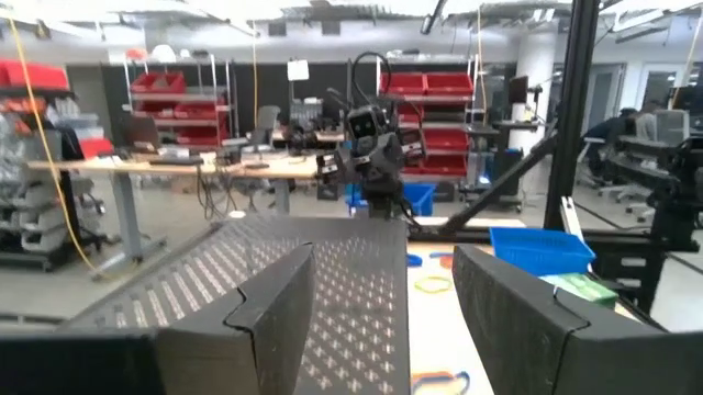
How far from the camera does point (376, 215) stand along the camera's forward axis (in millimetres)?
742

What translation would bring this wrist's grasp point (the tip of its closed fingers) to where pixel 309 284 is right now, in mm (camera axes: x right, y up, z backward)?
(-23, -4, 12)

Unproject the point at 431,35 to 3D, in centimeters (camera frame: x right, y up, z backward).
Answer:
(94.9, 204.8, -438.4)

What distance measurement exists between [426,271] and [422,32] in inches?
173.91

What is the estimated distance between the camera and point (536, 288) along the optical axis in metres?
0.074

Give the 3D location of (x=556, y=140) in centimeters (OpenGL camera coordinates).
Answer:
(39.0, 11.6, -68.3)

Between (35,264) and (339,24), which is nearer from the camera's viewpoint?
(35,264)

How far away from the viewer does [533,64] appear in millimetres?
4480

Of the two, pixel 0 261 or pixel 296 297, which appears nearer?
pixel 296 297

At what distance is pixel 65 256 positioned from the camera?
8.186 ft

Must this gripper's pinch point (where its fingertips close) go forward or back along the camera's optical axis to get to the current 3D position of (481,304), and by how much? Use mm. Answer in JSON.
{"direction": "back", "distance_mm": 22}

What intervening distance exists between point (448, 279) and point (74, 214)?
112.62 inches

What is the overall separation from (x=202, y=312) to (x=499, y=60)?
512.4 cm

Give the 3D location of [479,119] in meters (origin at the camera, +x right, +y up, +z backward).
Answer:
(1.588, 1.041, -4.510)

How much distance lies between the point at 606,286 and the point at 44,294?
2.798 m

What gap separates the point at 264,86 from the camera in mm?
3962

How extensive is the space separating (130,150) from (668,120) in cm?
493.1

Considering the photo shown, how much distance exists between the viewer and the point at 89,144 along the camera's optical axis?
7.364 feet

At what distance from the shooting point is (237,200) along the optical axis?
3354 millimetres

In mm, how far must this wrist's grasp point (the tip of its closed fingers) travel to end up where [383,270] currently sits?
203

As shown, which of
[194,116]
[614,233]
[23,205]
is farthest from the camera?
[194,116]

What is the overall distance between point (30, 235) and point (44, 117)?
81.7cm

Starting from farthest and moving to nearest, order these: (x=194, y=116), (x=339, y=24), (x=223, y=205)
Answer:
1. (x=339, y=24)
2. (x=194, y=116)
3. (x=223, y=205)

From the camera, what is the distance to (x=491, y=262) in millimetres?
89

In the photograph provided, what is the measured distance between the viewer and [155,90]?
12.339ft

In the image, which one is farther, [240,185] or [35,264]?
[240,185]

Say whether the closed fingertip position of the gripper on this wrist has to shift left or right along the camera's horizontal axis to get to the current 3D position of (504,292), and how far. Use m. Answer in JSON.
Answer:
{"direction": "right", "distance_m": 0.022}
